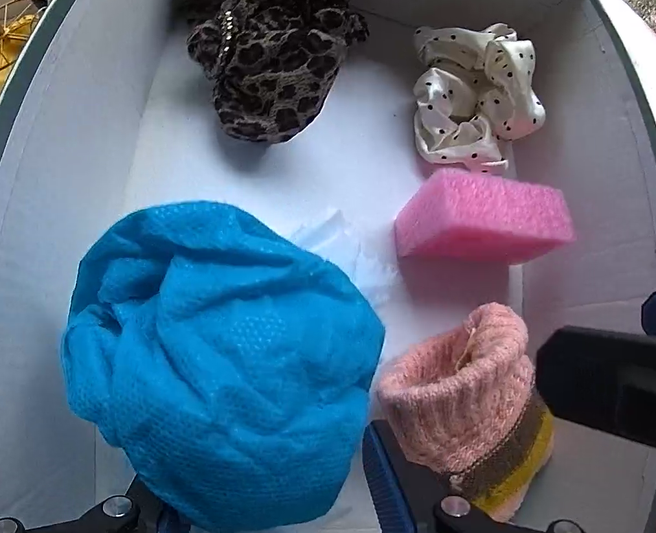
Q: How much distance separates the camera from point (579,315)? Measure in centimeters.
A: 15.4 cm
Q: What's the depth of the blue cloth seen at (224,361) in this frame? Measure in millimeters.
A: 68 mm
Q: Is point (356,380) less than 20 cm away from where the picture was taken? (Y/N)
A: Y
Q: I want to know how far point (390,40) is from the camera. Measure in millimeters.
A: 202 mm
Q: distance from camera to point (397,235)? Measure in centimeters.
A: 17.3 cm
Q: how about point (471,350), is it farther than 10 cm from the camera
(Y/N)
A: Y
